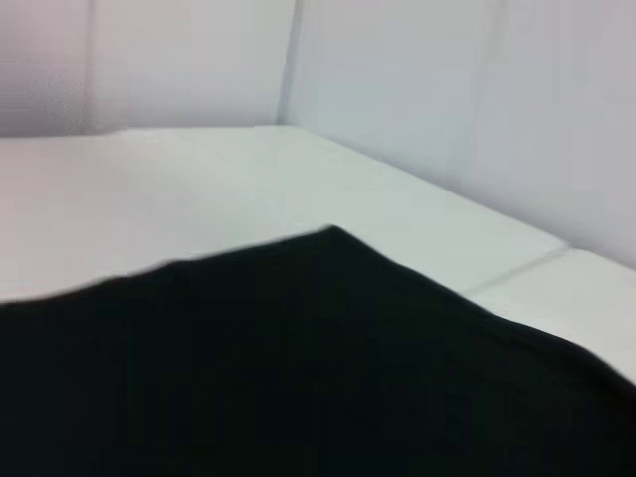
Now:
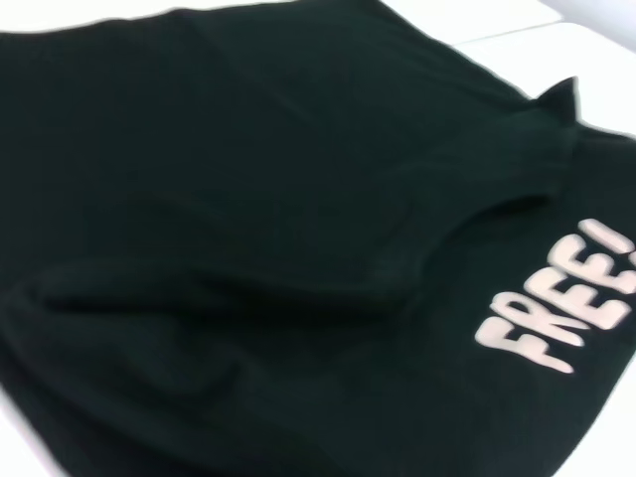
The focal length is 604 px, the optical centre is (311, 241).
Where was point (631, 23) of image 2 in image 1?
out of view
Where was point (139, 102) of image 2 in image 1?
[224, 393]
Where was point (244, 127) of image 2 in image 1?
[323, 408]
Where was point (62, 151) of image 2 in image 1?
[159, 462]
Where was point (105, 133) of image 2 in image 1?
[197, 434]
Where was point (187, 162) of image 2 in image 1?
[275, 459]
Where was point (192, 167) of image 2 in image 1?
[281, 464]
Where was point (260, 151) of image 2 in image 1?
[343, 435]
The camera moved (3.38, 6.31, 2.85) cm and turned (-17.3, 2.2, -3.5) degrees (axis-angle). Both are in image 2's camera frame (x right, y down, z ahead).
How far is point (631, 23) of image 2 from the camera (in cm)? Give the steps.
Match in image 1: out of view, so can't triangulate
Depth ≈ 79.8 cm
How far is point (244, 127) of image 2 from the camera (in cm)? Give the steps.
Match in image 1: (323, 408)
Lens distortion: small
Corrected for the turn = (323, 408) rotated by (17.3, -2.2, 3.5) degrees = (295, 221)
Parallax in y = 221 - 127 = 94 px
Pixels from centre = 221 - 241 = -20 px
Depth = (focal length * move down - pixels from centre * move ahead) / parallax = (604 * 6.31 - (-20) * 2.85) / 94 = (3811.24 - (-57)) / 94 = 3868.24 / 94 = 41.2 cm
